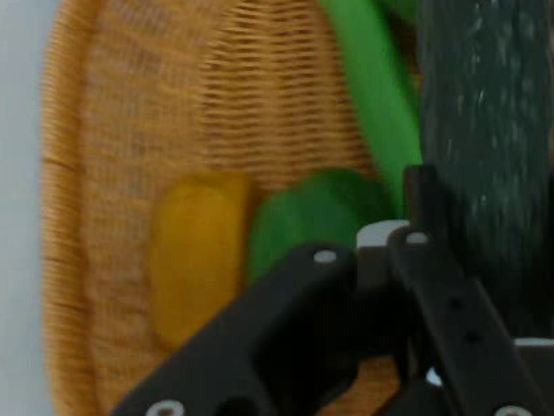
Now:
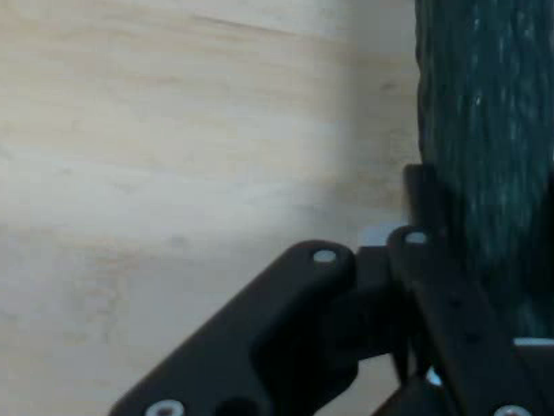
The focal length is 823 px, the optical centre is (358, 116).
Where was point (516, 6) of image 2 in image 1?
moved
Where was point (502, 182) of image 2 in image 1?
moved
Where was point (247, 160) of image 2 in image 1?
out of view
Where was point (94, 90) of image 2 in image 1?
out of view
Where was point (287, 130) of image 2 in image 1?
out of view
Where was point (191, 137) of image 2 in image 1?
out of view
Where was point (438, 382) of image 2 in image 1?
on the gripper
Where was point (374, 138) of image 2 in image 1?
out of view
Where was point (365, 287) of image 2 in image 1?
moved
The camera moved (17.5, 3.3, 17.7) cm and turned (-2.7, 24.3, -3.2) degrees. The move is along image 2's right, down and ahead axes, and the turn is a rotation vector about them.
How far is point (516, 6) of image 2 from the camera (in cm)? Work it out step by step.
Same point in image 1: it moved, so can't triangulate
Depth ≈ 18.0 cm
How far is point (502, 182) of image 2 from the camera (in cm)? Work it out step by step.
Same point in image 1: it moved, so can't triangulate
Depth ≈ 17.4 cm
